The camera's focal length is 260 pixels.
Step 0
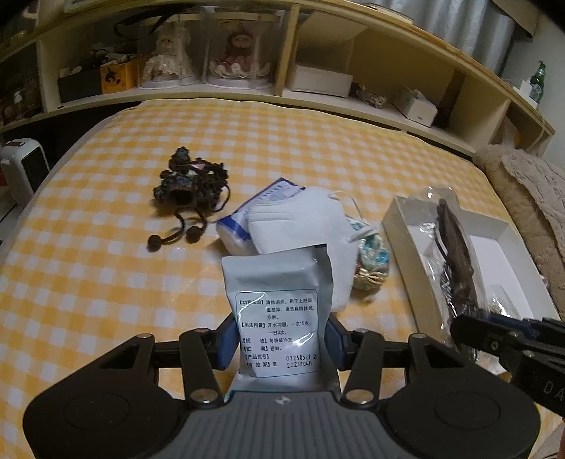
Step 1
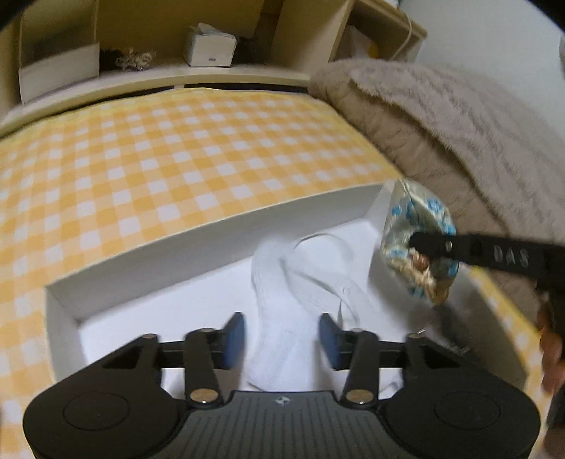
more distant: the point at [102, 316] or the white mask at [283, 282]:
the white mask at [283, 282]
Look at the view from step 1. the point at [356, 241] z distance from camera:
267 millimetres
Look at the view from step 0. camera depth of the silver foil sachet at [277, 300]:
142 millimetres
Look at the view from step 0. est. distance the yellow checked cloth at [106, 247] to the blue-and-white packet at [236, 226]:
160 millimetres
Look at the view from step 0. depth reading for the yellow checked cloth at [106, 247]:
258 millimetres
